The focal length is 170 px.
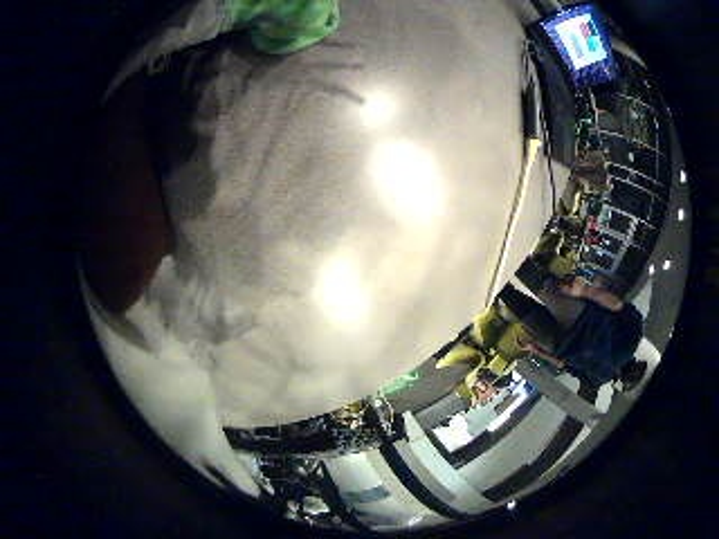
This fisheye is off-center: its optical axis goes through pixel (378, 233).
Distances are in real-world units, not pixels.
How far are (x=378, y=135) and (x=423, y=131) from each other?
0.100 ft

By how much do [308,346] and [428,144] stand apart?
16.7 cm

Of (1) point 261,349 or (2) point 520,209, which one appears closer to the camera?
(1) point 261,349

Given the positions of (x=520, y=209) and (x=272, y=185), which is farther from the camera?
(x=520, y=209)

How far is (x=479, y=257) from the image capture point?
16.2 cm

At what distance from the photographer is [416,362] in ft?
0.611

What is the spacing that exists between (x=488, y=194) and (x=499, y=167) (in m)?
0.031

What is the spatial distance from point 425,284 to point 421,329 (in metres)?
0.063

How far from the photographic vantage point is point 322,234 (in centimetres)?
8.7

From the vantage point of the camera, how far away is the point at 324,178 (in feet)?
0.261

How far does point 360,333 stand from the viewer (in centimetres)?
12.2

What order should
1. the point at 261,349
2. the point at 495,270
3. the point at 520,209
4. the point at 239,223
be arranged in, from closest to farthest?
the point at 239,223, the point at 261,349, the point at 520,209, the point at 495,270

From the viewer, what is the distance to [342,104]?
0.233 feet

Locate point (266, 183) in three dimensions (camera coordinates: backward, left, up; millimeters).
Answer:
(-68, 55, 20)

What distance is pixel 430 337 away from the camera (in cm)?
17.4

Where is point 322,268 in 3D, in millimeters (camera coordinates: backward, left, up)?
(-93, 35, -24)

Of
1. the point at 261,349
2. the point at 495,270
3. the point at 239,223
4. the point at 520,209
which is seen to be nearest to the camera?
the point at 239,223

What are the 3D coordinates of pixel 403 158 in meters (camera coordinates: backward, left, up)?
(-0.093, -0.012, 0.039)

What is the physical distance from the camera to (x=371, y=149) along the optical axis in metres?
0.085

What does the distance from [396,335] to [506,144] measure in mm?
216

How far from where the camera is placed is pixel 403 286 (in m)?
0.124

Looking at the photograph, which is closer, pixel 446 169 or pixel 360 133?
pixel 360 133

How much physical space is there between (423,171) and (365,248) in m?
0.060
